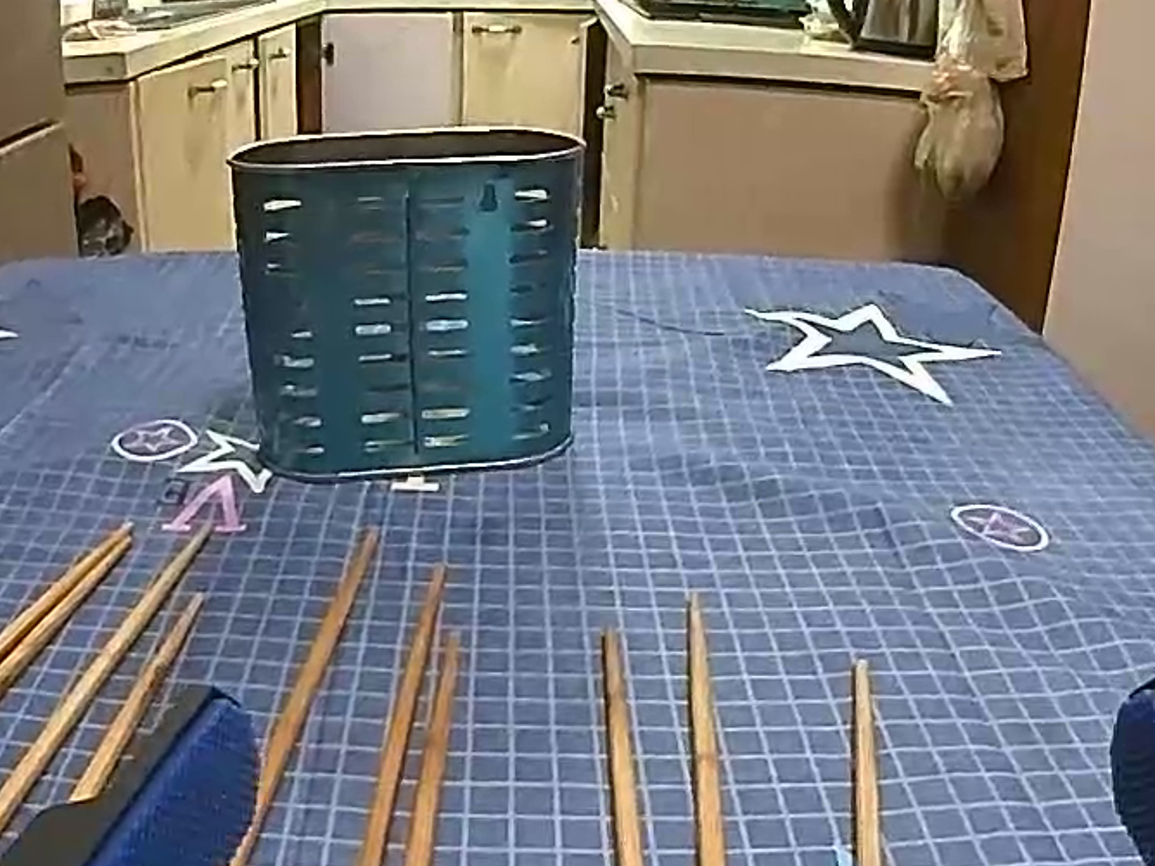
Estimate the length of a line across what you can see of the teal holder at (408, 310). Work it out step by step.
True size ≈ 14.5 cm
Edge pixels: (244, 314), (574, 294)
Apparent size = √((574 − 244)² + (314 − 294)²) = 331 px
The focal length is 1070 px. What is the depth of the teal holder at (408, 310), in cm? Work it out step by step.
Depth = focal length × true size / apparent size = 1070 × 14.5 / 331 = 46.9 cm
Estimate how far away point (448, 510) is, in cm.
43.7
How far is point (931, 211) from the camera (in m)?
1.702
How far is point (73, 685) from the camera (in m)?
0.310
